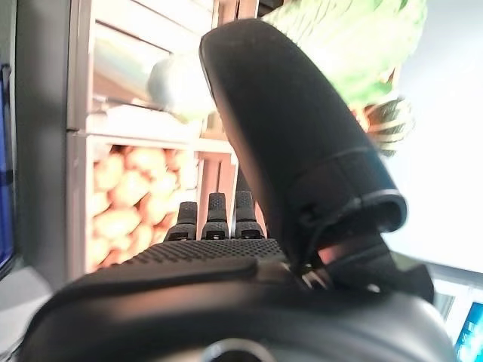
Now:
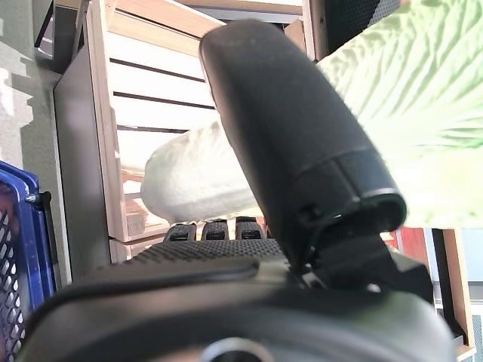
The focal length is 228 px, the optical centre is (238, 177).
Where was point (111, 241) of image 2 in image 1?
[69, 134]
